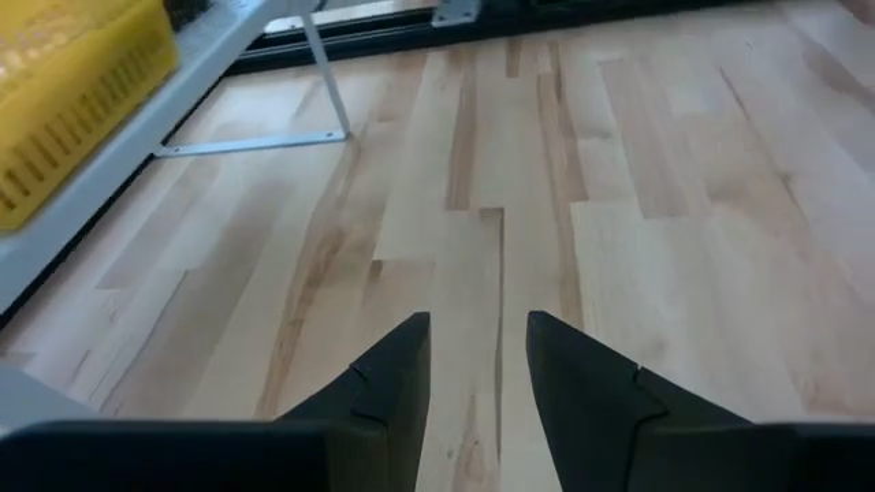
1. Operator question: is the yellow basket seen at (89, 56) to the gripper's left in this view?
Yes.
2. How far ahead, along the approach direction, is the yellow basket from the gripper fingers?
8.6cm.
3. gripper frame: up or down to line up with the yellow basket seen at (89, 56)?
Up.
